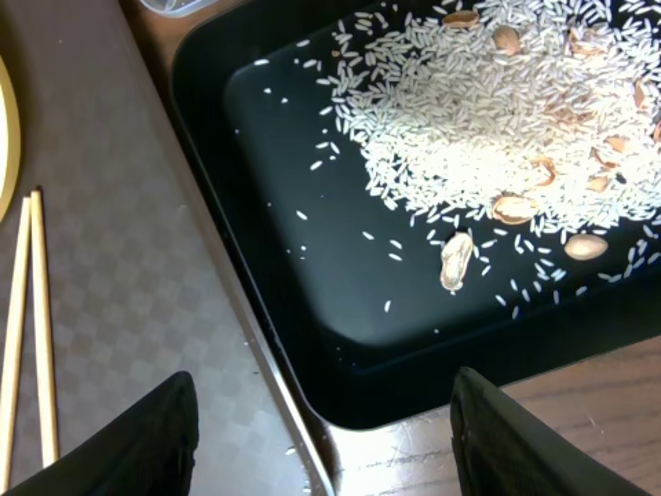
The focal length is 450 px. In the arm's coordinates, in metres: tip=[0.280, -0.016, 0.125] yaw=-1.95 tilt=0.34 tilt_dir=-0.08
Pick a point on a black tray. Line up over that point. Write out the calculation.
Black tray: at (376, 360)
Where the gripper would land: (343, 287)
Error right in the image ~ 0.017 m
Error up in the image ~ -0.038 m
Image right, in the arm's axes = (cos(yaw), sin(yaw)) = (cos(-1.95), sin(-1.95)) = (-0.370, -0.929)
Image up, in the arm's axes = (-sin(yaw), cos(yaw)) = (0.929, -0.370)
Move = error right * image right + error up * image up = 0.017 * (-0.370, -0.929) + (-0.038) * (0.929, -0.370) = (-0.042, -0.002) m
Goal = tip + move = (0.280, -0.016) + (-0.042, -0.002) = (0.238, -0.018) m
Length of the move = sqrt((-0.042)**2 + (-0.002)**2) = 0.042 m
Lined up to begin with (within 0.02 m)? 0.042 >= 0.02, so no
